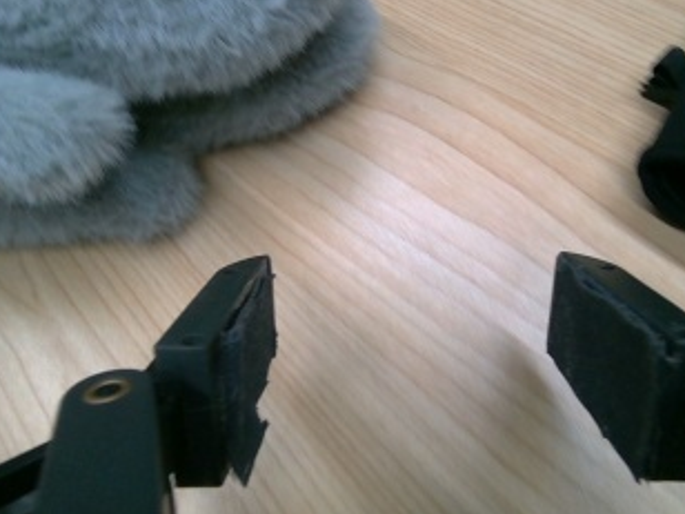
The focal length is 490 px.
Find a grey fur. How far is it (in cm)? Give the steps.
Position in the image: (16, 136)
Edge pixels: (14, 202), (17, 73)
Size in pixels = sqrt((17 - 14)**2 + (202 - 73)**2) = 129 px
Physical size ~ 3.0 cm
Distance from the camera = focal length * physical size / size in pixels = 490 * 3.0 / 129 = 11.4 cm
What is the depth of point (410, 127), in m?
0.15
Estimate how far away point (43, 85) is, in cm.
10.9
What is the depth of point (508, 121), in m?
0.15
